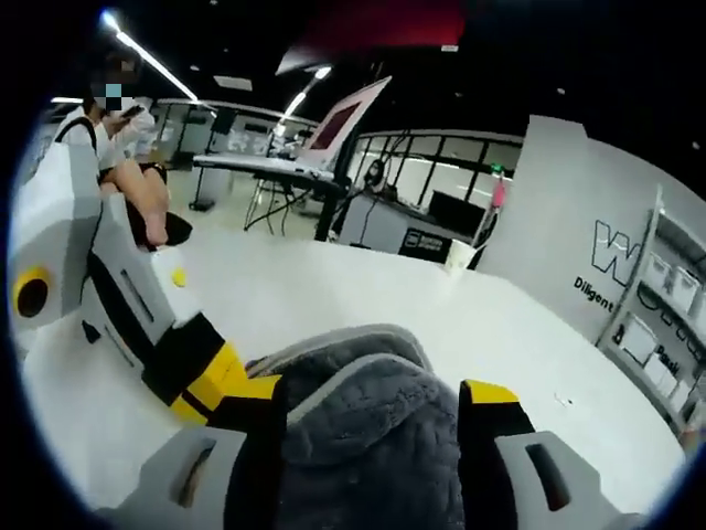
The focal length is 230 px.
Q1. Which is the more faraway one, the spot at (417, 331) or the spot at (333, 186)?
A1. spot at (333, 186)

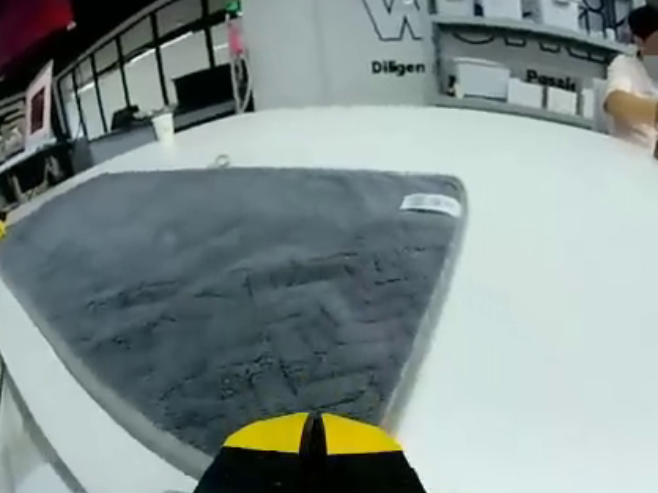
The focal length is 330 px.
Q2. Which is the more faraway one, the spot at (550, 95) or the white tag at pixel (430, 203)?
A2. spot at (550, 95)

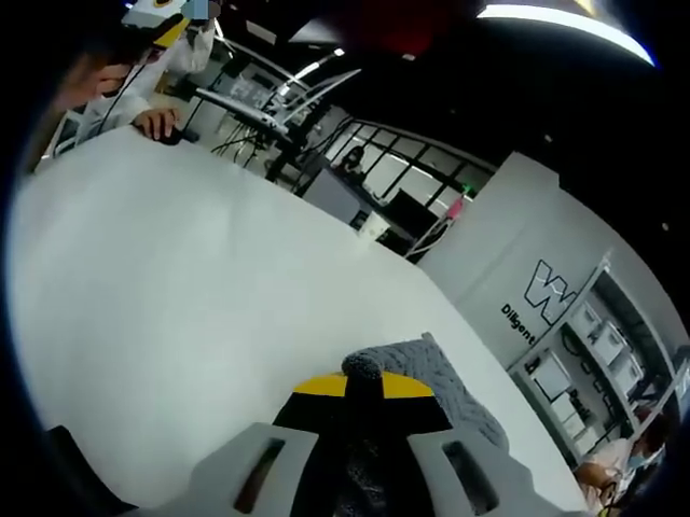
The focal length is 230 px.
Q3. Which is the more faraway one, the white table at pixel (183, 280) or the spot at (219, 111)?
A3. spot at (219, 111)

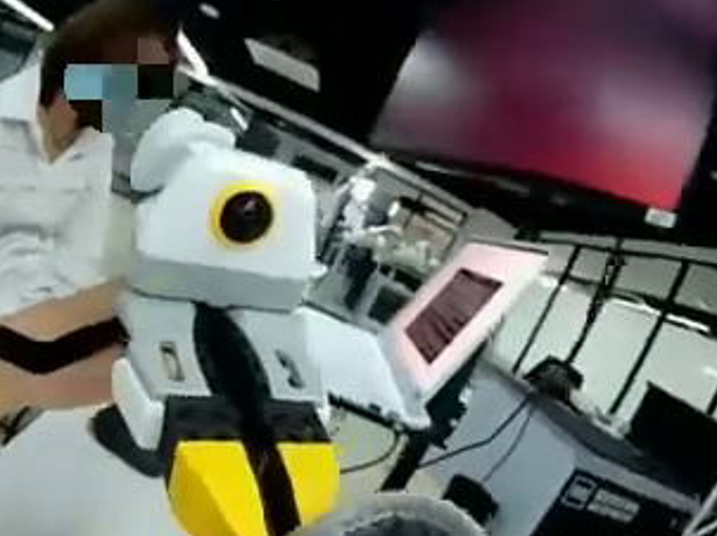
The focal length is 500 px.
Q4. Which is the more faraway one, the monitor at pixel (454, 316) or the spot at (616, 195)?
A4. monitor at pixel (454, 316)

